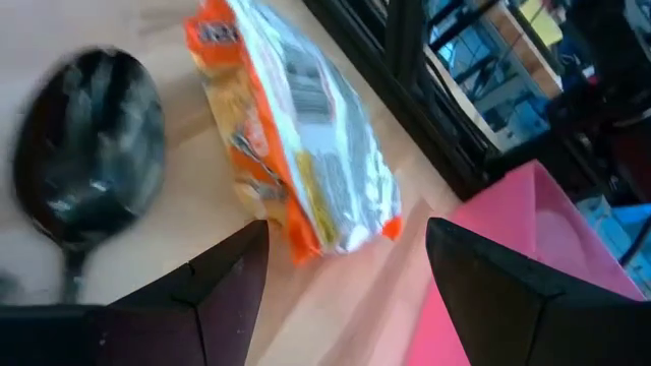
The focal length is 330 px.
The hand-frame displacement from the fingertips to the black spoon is 7.9 cm to the left, 2.8 cm up and 0.4 cm back.
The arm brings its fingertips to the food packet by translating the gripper 1.3 cm to the left, 1.7 cm up and 0.6 cm forward.
